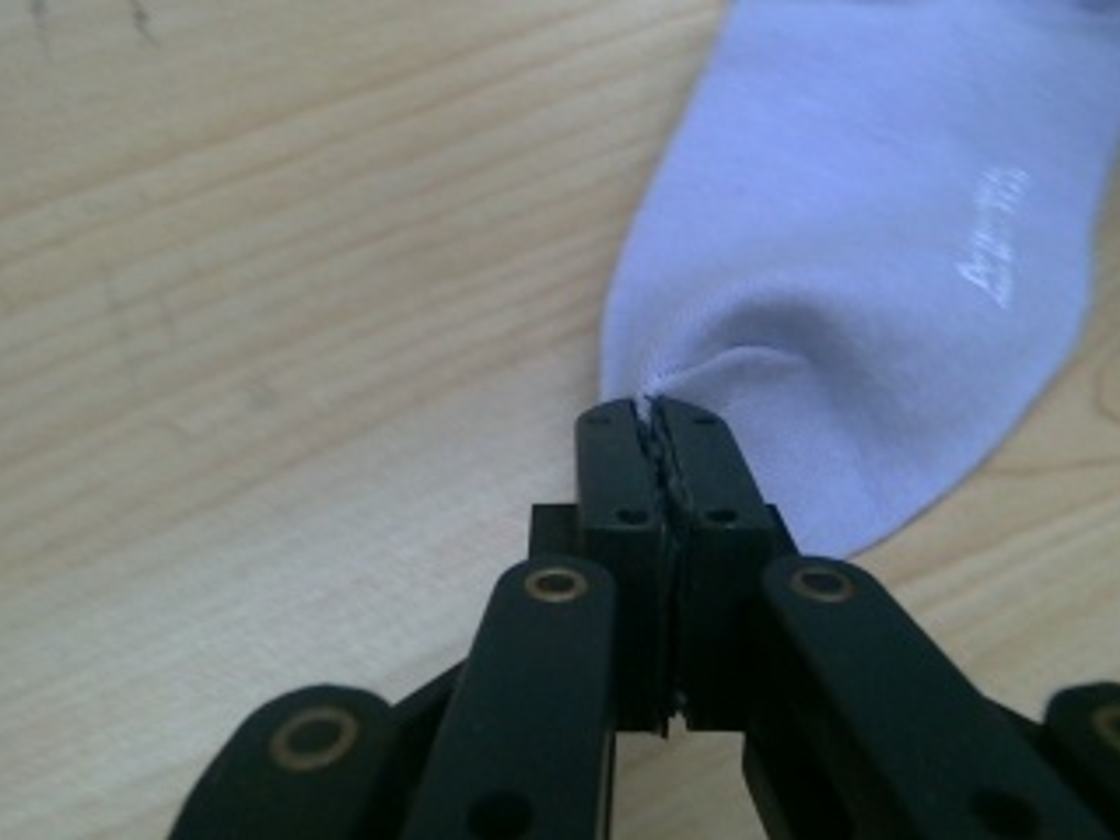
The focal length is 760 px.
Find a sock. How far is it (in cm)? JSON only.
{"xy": [876, 225], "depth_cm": 14.6}
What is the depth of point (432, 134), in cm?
16.3
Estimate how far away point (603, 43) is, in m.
0.174
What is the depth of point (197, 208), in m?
0.155
